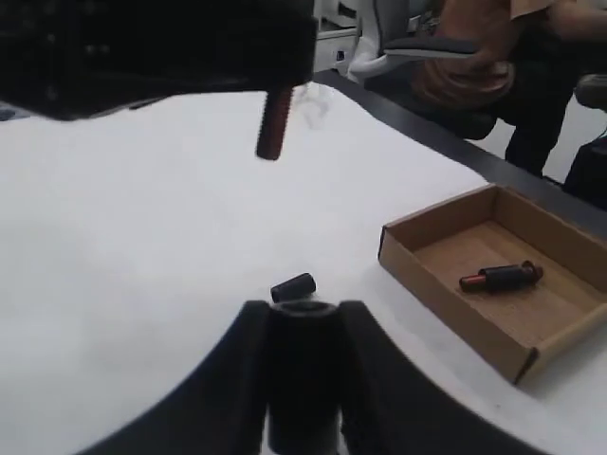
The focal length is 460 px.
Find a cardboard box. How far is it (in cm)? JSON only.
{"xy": [489, 227], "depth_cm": 48.1}
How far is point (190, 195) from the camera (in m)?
0.499
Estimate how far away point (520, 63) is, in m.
1.487
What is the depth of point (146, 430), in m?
0.065
